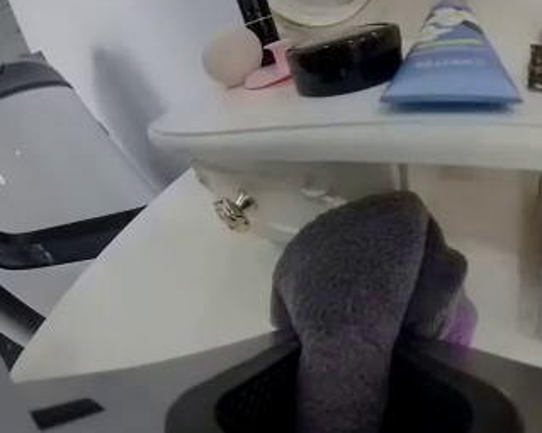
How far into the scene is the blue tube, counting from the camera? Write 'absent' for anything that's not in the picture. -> Around 55 mm.
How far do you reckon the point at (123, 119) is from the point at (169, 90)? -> Around 322 mm.
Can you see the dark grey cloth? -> Yes.
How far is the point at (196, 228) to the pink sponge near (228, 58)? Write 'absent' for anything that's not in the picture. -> Around 143 mm.
